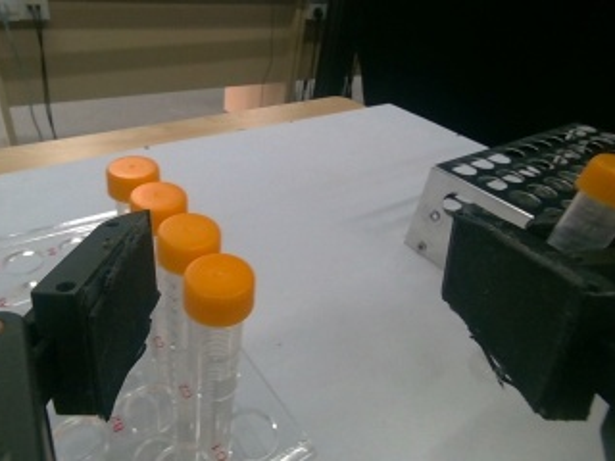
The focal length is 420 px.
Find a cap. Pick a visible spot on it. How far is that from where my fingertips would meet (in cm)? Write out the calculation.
Where the fingertips would meet: at (294, 237), depth ~ 11.2 cm
Cap: at (220, 275), depth ~ 12.0 cm
Ahead = object depth - fingertip depth = 12.0 - 11.2 = 0.8 cm
Right of the fingertips ~ -2.0 cm
Down from the fingertips ~ 1.1 cm
Distance = sqrt(ahead**2 + right**2 + down**2) = sqrt(0.8**2 + (-2.0)**2 + 1.1**2) = 2.4 cm
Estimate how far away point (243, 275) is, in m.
0.12
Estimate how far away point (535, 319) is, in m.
0.07
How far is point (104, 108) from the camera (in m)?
2.28
